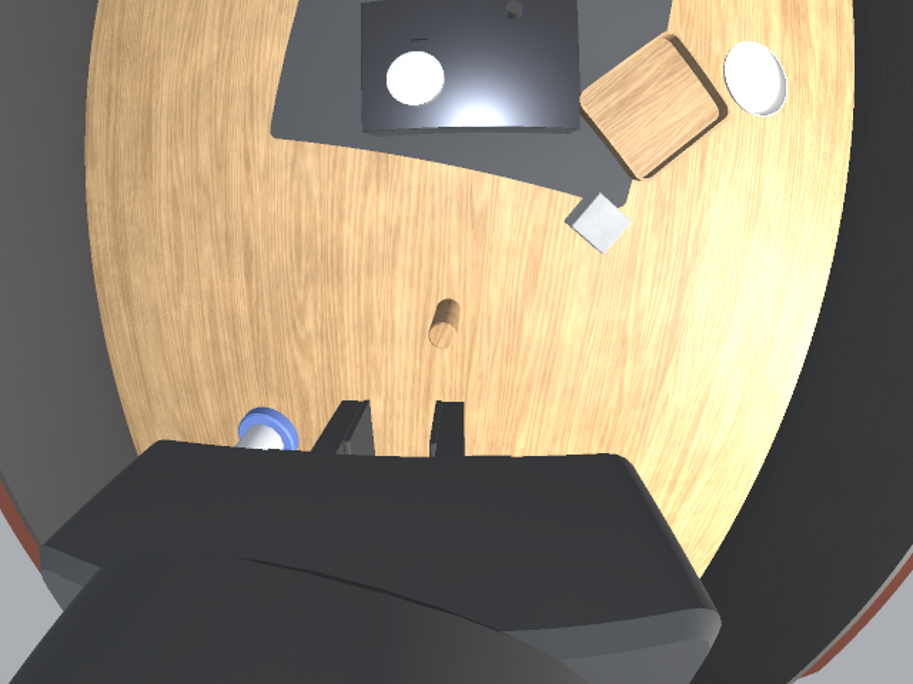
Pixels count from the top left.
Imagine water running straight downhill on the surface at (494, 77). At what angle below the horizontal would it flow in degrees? 0°.
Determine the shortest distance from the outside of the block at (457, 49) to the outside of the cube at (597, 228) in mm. 65 mm.
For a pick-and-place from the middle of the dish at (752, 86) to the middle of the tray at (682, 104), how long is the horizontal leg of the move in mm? 145 mm.
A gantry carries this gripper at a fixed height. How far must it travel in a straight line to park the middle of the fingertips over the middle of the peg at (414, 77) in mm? 168 mm.
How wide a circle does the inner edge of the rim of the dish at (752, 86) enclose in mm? 90 mm.
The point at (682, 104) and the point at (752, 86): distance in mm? 106 mm.
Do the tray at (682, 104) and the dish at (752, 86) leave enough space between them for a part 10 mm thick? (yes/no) Yes.
